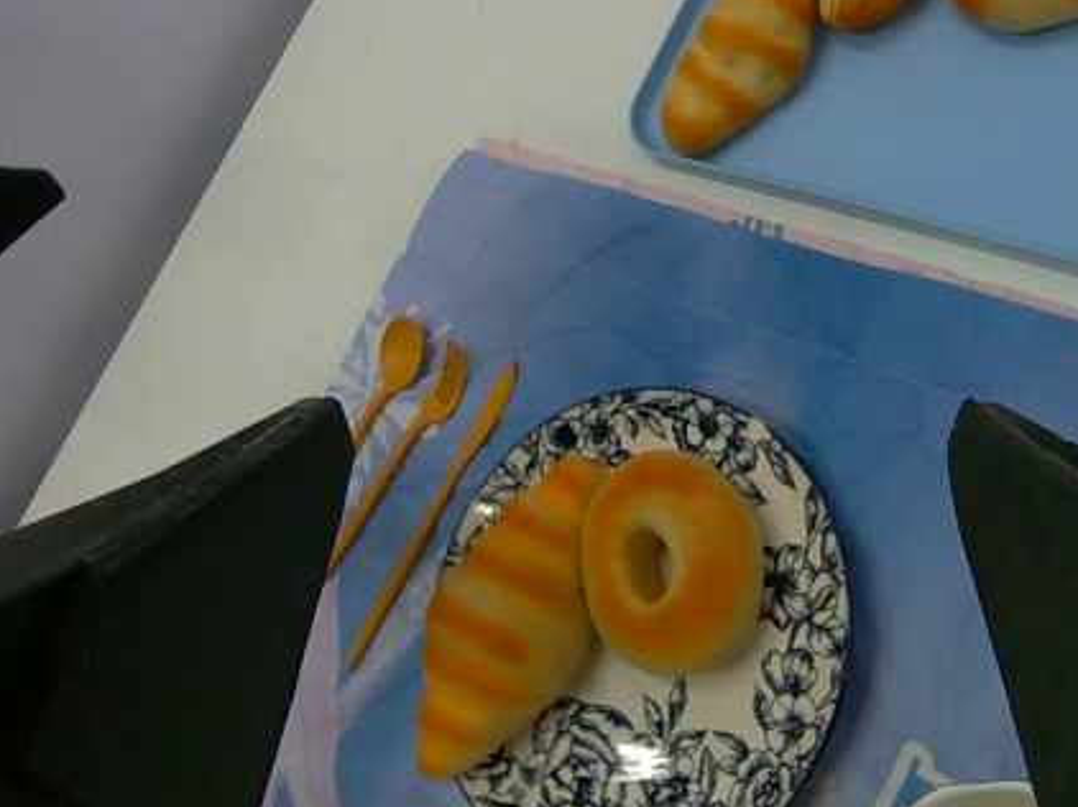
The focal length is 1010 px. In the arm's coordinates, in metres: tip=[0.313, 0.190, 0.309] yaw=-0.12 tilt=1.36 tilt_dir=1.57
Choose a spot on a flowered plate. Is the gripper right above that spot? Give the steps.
Flowered plate: at (647, 777)
Going straight down, the gripper lands at: (1020, 646)
Offset right in the picture ~ -0.162 m
Offset up in the picture ~ -0.045 m
Picture right, in the arm's axes = (cos(yaw), sin(yaw)) = (cos(-0.12), sin(-0.12)) = (0.993, -0.120)
Picture up, in the arm's axes = (-sin(yaw), cos(yaw)) = (0.120, 0.993)
Move = offset right * picture right + offset up * picture up = -0.162 * (0.993, -0.120) + (-0.045) * (0.120, 0.993) = (-0.166, -0.025) m
Goal = tip + move = (0.313, 0.190) + (-0.166, -0.025) = (0.147, 0.165) m
Length of the move = sqrt((-0.166)**2 + (-0.025)**2) = 0.168 m
Lined up (within 0.02 m)? 0.168 >= 0.02, so no
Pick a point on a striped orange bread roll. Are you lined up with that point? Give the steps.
Striped orange bread roll: at (507, 624)
Going straight down, the gripper lands at: (1020, 646)
Offset right in the picture ~ -0.201 m
Offset up in the picture ~ 0.014 m
Picture right, in the arm's axes = (cos(yaw), sin(yaw)) = (cos(-0.12), sin(-0.12)) = (0.993, -0.120)
Picture up, in the arm's axes = (-sin(yaw), cos(yaw)) = (0.120, 0.993)
Move = offset right * picture right + offset up * picture up = -0.201 * (0.993, -0.120) + 0.014 * (0.120, 0.993) = (-0.198, 0.038) m
Goal = tip + move = (0.313, 0.190) + (-0.198, 0.038) = (0.115, 0.228) m
Length of the move = sqrt((-0.198)**2 + 0.038**2) = 0.202 m
Lined up (within 0.02 m)? 0.202 >= 0.02, so no
